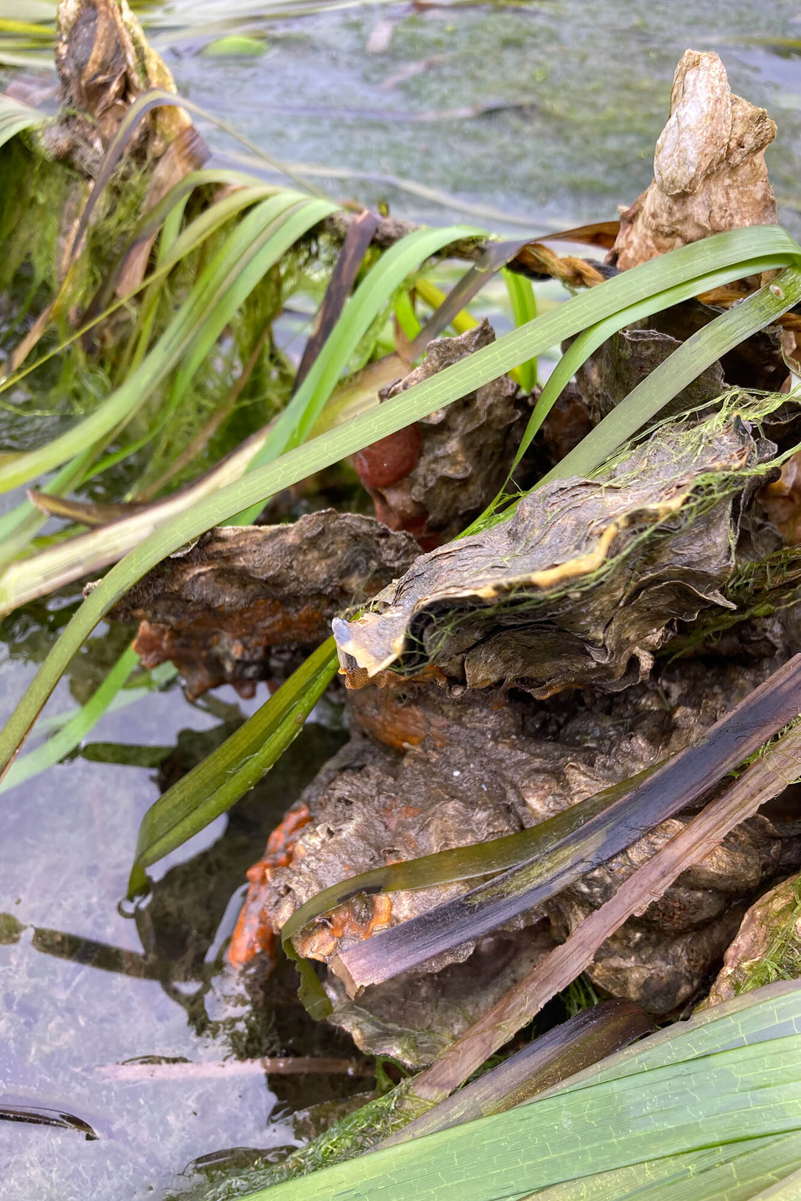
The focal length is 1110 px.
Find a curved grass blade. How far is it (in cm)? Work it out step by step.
Position in the image: (465, 859)
Edges: (282, 931), (657, 765)
Span in pixels = sqrt((657 - 282)^2 + (931 - 765)^2) = 410 px
Real span ≈ 8.8 cm
Distance from the camera = focal length * real span / span in pixels = 1110 * 8.8 / 410 = 23.8 cm
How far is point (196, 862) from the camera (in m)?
0.296
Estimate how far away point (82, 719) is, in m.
0.312
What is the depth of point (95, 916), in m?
0.285
